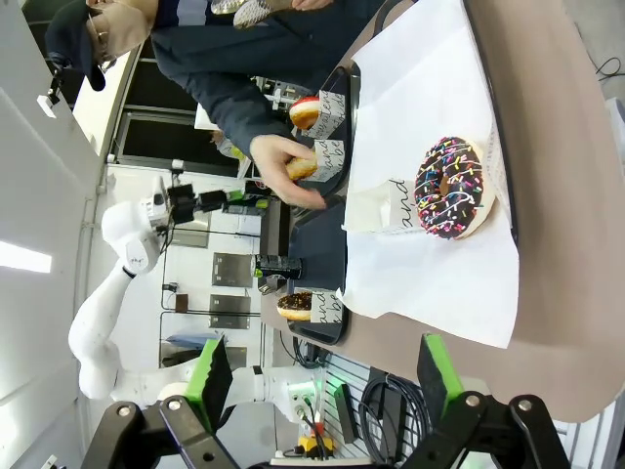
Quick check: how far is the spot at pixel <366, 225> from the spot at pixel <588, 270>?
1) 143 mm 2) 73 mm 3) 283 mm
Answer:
3) 283 mm
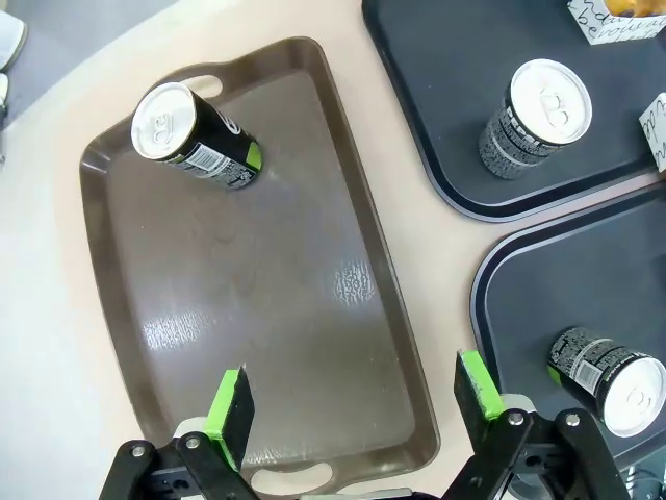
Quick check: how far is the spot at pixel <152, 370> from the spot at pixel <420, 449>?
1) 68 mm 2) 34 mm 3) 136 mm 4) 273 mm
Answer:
4) 273 mm
